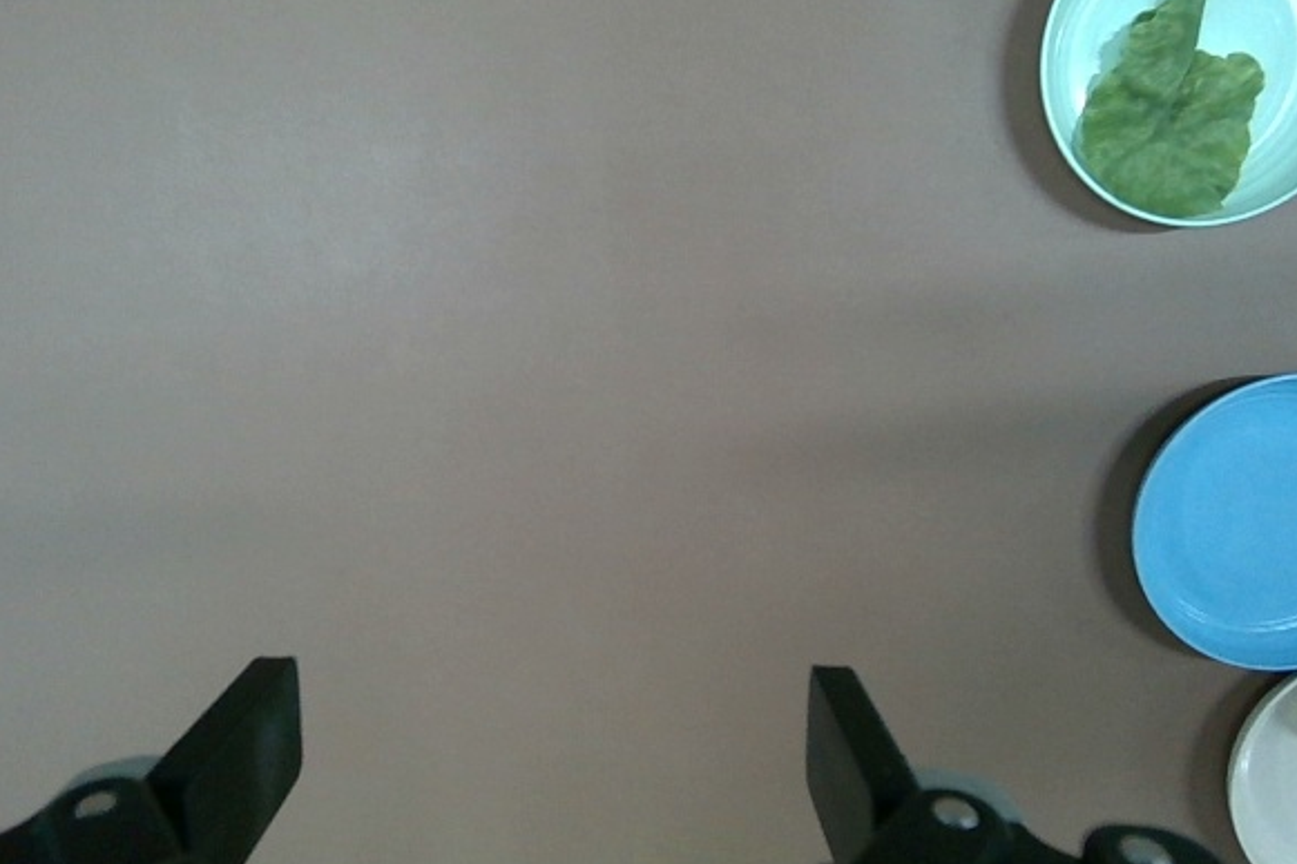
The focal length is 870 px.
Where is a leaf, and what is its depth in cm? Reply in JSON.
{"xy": [1166, 137], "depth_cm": 52.8}
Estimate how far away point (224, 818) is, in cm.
12.3
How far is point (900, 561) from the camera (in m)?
0.578
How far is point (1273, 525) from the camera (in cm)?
55.1
